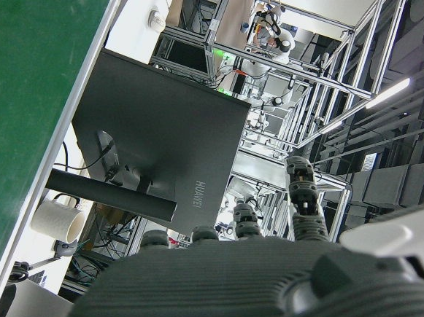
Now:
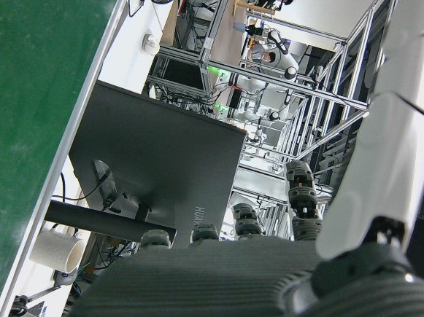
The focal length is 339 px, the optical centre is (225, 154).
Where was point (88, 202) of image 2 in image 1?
[91, 172]
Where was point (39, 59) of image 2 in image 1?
[51, 9]
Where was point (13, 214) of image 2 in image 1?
[22, 163]
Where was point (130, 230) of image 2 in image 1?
[132, 202]
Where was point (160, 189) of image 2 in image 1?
[162, 163]
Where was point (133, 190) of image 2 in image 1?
[135, 163]
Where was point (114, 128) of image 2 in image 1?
[119, 98]
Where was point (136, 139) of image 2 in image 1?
[140, 110]
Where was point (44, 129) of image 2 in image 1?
[53, 81]
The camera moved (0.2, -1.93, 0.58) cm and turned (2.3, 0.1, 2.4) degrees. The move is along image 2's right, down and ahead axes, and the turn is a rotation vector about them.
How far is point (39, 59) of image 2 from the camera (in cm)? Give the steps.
Same point in image 1: (51, 9)
Lens distortion: small
Without the rotation = (51, 9) rotated by (-2.3, -0.1, -2.4) degrees = (47, 32)
Shift in y = 32 - 59 = -27 px
Pixels from centre = 32 - 154 = -122 px
Depth = (focal length * move down - pixels from centre * move ahead) / shift = (339 * (-1.93) - (-122) * 0.58) / (-27) = (-654.27 - (-70.76)) / (-27) = -583.51 / (-27) = 21.6 cm
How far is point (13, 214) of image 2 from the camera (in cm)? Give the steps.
Same point in image 1: (22, 163)
Lens distortion: small
Without the rotation = (22, 163) rotated by (-2.3, -0.1, -2.4) degrees = (22, 185)
Shift in y = 185 - 214 = -29 px
Pixels from centre = 185 - 154 = 31 px
Depth = (focal length * move down - pixels from centre * move ahead) / shift = (339 * (-1.93) - 31 * 0.58) / (-29) = (-654.27 - 17.98) / (-29) = -672.25 / (-29) = 23.2 cm
